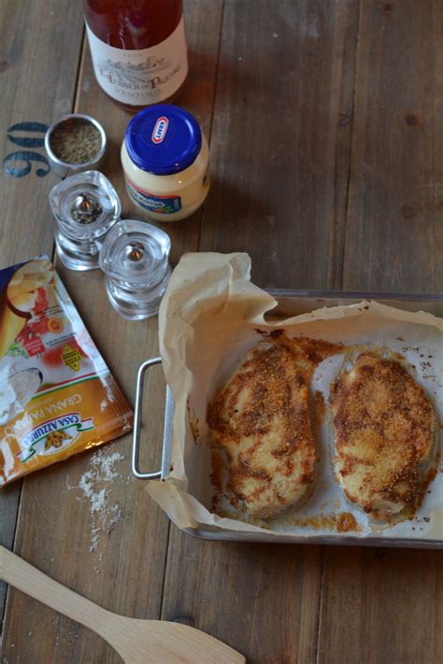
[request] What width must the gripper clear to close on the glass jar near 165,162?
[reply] 6.6 centimeters
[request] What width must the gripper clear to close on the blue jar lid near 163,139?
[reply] 5.8 centimeters
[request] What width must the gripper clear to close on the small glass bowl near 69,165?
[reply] 5.6 centimeters
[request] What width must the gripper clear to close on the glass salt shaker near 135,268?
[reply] 5.5 centimeters
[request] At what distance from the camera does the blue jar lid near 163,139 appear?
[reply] I'd estimate 90.2 centimeters.
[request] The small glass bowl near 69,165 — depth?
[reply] Roughly 97.7 centimeters from the viewpoint.
